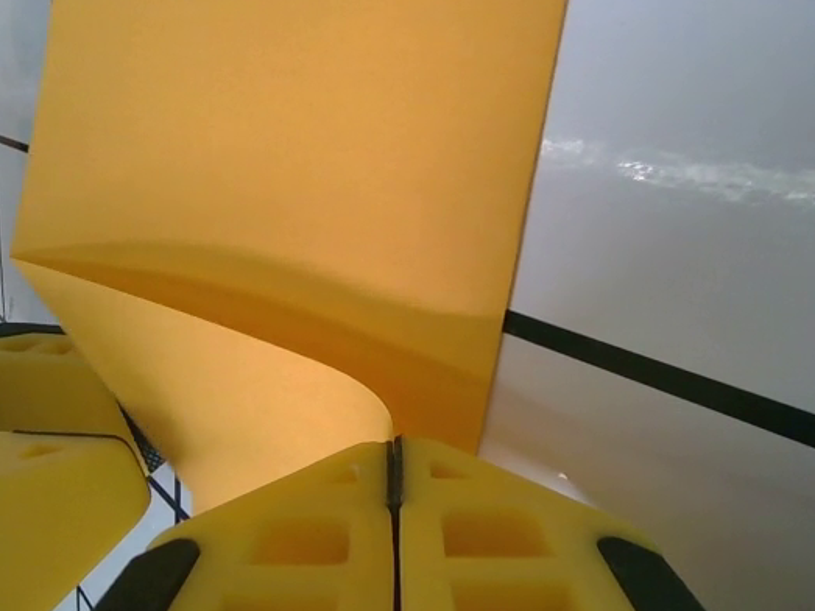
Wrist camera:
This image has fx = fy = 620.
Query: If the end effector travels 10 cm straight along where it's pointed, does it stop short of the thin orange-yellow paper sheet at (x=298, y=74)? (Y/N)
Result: N
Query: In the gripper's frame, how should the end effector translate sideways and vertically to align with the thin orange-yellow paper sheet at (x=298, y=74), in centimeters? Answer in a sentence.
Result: Aligning the claw with the thin orange-yellow paper sheet at (x=298, y=74) in the gripper frame takes 1.9 cm to the left and 4.9 cm up.
